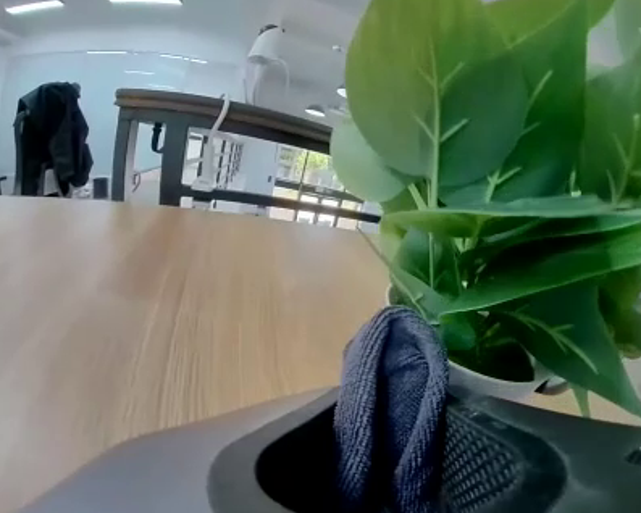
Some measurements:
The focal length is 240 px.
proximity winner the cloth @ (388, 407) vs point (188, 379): the cloth @ (388, 407)
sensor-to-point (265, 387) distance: 16.6 cm
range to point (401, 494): 6.3 cm
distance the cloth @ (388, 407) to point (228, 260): 31.6 cm
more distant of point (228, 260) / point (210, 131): point (210, 131)
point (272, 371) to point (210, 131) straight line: 62.7 cm
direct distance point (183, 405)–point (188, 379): 2.2 cm
